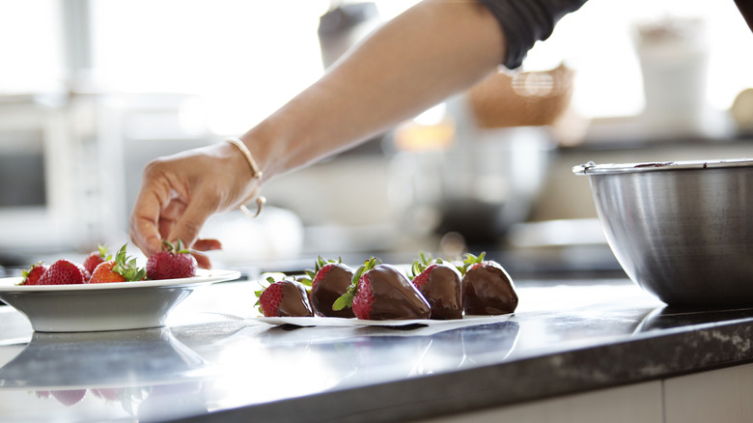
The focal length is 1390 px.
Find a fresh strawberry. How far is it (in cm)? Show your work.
Location: (382, 295)
Endpoints: (349, 287), (431, 308)
Span in the image = sqrt((431 - 349)**2 + (308 - 287)**2) = 85 px
Actual span ~ 4.8 cm
Distance from the camera = focal length * actual span / span in the image = 1390 * 4.8 / 85 = 78.5 cm
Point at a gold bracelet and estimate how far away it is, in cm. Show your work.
Location: (253, 176)
Endpoints: (238, 138), (258, 215)
Span in the image = sqrt((258 - 238)**2 + (215 - 138)**2) = 80 px
Actual span ~ 5.5 cm
Distance from the camera = focal length * actual span / span in the image = 1390 * 5.5 / 80 = 95.6 cm
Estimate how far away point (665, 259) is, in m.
0.833
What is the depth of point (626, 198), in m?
0.840
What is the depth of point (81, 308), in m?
0.830
